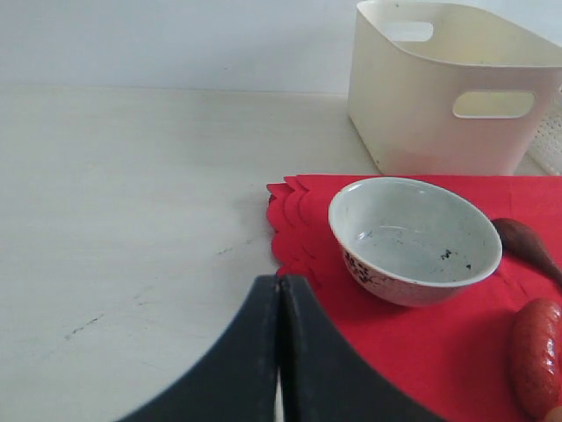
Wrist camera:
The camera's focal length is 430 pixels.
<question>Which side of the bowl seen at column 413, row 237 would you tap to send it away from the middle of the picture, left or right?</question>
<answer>left</answer>
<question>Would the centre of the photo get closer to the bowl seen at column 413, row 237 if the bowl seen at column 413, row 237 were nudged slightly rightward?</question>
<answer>no</answer>
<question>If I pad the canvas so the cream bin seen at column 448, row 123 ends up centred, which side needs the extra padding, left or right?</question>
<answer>right</answer>
